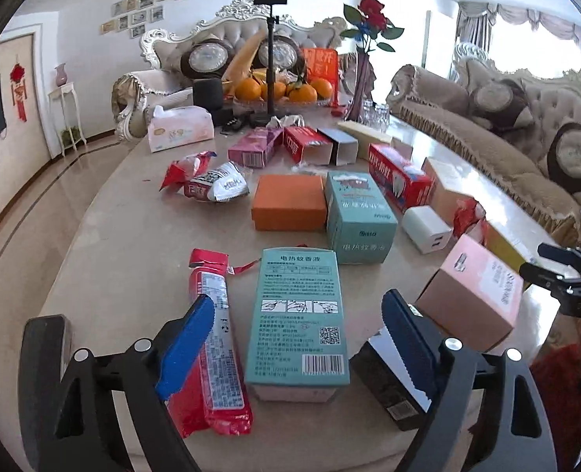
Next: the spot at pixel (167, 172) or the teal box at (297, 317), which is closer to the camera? The teal box at (297, 317).
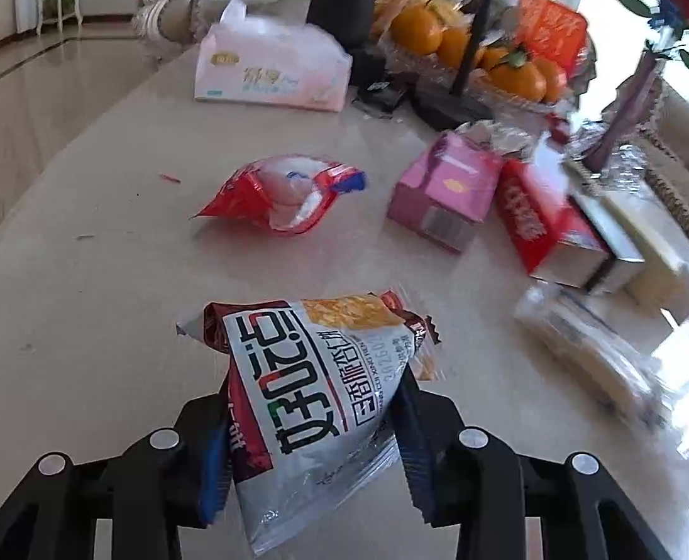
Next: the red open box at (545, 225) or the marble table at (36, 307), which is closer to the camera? The marble table.
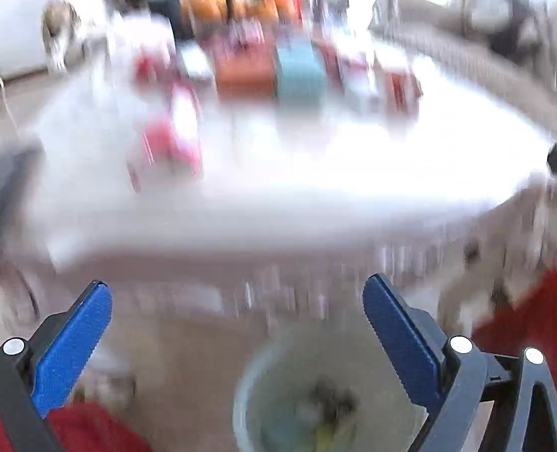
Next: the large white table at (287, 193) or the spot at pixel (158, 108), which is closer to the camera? The large white table at (287, 193).
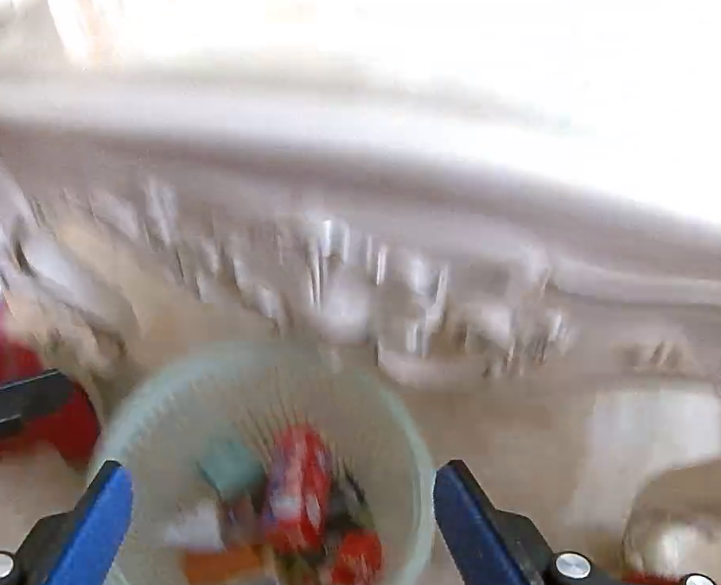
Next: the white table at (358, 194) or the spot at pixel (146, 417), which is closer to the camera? The white table at (358, 194).
